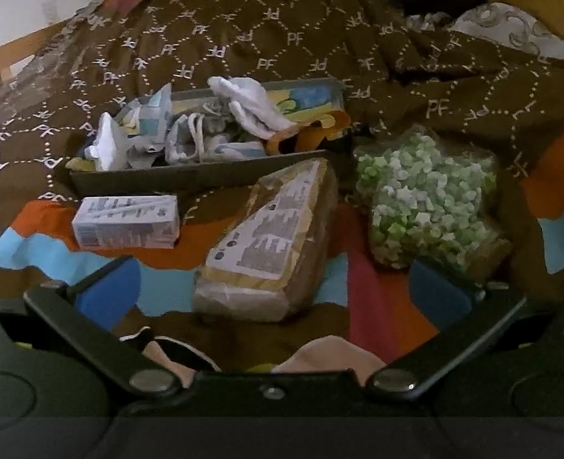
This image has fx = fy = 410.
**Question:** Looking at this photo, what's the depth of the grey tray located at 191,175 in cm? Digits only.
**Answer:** 49.8

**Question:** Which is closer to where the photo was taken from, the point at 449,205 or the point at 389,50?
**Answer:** point at 449,205

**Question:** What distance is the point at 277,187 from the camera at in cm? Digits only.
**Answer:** 39.4

